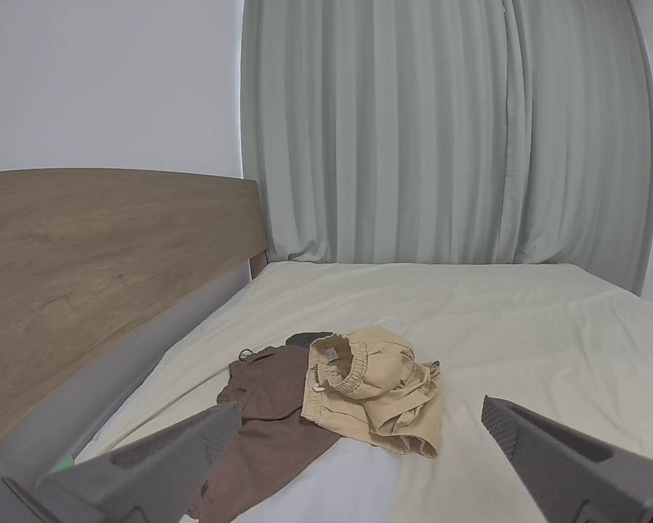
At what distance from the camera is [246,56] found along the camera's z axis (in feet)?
3.969

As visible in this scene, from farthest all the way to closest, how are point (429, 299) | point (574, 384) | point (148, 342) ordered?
point (429, 299) > point (148, 342) > point (574, 384)

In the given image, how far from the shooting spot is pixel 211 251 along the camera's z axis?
0.954 meters

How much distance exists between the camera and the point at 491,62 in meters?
1.093

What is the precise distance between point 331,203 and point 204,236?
2.397 ft

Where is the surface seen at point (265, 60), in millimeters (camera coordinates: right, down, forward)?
(-352, -1080, 1196)

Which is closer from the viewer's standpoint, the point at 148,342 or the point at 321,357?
the point at 321,357

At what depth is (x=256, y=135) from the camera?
4.338 ft

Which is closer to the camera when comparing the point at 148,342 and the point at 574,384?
the point at 574,384

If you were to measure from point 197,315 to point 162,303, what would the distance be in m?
0.203

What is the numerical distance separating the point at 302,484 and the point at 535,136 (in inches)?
71.76

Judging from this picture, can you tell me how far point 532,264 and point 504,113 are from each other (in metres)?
0.911

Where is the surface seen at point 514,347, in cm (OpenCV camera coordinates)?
(49.2, 22.5, 55.4)

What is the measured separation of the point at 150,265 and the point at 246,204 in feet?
2.313

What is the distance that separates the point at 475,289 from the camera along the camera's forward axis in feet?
3.230

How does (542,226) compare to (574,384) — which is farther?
(542,226)

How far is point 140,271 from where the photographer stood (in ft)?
1.974

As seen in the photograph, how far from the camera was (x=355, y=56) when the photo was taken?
1.195 m

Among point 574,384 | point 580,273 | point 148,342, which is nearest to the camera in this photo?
point 574,384

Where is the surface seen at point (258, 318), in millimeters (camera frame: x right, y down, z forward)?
(-218, 180, 811)

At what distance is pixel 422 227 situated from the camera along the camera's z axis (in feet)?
4.551

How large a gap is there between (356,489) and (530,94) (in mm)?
1840

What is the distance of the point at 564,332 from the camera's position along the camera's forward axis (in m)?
0.576
